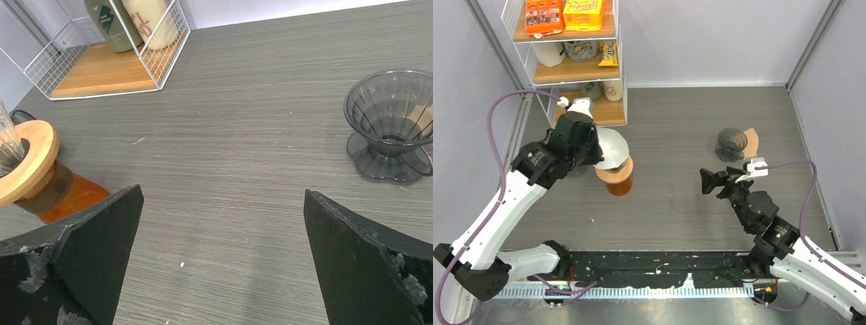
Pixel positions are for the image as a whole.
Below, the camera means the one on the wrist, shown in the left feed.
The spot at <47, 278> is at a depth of 75 mm.
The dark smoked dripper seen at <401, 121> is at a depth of 330 mm.
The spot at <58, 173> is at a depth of 364 mm.
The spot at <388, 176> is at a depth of 319 mm.
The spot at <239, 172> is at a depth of 402 mm.
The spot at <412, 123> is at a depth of 320 mm.
